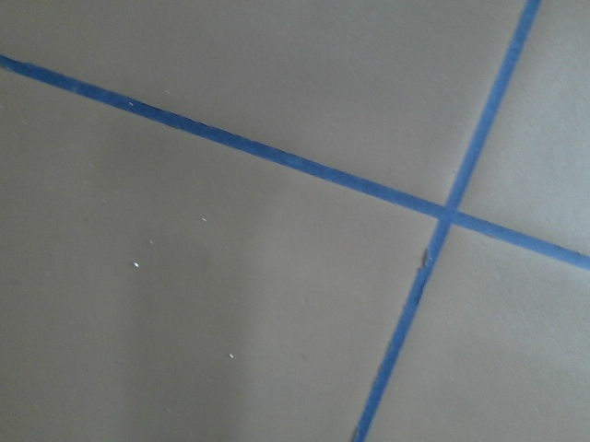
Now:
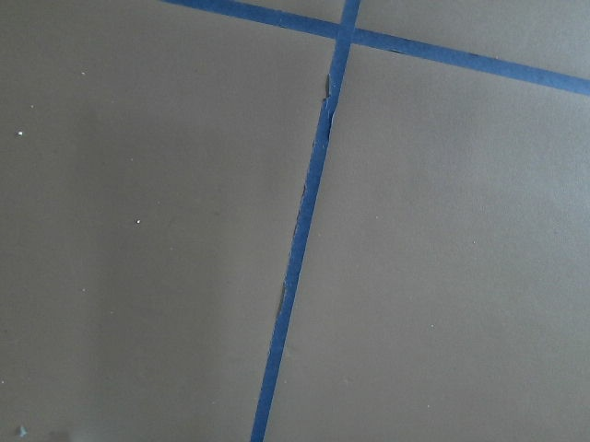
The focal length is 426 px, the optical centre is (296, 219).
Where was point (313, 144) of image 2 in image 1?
[404, 307]
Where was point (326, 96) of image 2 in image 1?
[422, 266]
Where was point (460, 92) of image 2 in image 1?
[543, 278]
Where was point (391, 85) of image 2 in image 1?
[482, 264]
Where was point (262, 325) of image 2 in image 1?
out of view
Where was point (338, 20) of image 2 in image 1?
[443, 203]
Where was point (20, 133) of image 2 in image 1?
[136, 264]
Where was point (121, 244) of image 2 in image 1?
[212, 374]
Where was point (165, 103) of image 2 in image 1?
[274, 255]
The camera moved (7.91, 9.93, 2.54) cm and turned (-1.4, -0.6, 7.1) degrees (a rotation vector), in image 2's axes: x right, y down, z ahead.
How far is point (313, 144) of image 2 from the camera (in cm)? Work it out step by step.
Match in image 1: (404, 307)
Lens distortion: small
Without the rotation = (404, 307) rotated by (1.4, 0.6, -7.1) degrees = (418, 282)
Shift in y = 282 - 144 = 138 px
Pixels from centre = 282 - 219 = 63 px
Depth = (focal length * move down - pixels from centre * move ahead) / shift = (426 * 9.93 - 63 * 2.54) / 138 = (4230.18 - 160.02) / 138 = 4070.16 / 138 = 29.5 cm
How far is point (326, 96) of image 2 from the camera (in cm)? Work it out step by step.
Match in image 1: (422, 266)
Lens distortion: small
Without the rotation = (422, 266) rotated by (1.4, 0.6, -7.1) degrees = (431, 239)
Shift in y = 239 - 96 = 143 px
Pixels from centre = 239 - 219 = 20 px
Depth = (focal length * move down - pixels from centre * move ahead) / shift = (426 * 9.93 - 20 * 2.54) / 143 = (4230.18 - 50.8) / 143 = 4179.38 / 143 = 29.2 cm
